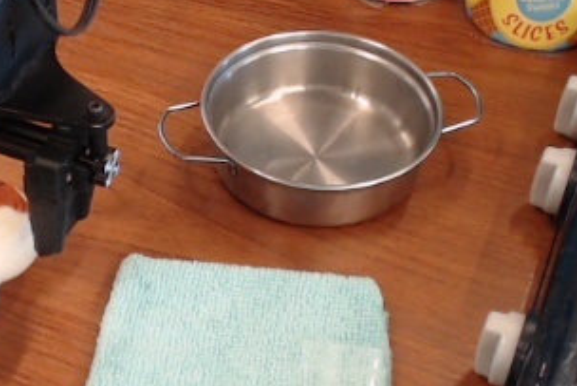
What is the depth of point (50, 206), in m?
0.390
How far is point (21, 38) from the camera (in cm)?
37.7
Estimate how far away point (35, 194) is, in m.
0.390
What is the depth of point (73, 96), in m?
0.376
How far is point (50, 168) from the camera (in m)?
0.377
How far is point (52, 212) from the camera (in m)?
0.392
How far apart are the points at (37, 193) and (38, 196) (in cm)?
0.2
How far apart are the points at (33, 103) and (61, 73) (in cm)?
1.7
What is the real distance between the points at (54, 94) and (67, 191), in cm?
3.2
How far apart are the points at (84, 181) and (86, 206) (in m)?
0.028
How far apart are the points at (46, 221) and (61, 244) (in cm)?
1.2
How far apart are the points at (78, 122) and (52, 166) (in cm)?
1.9
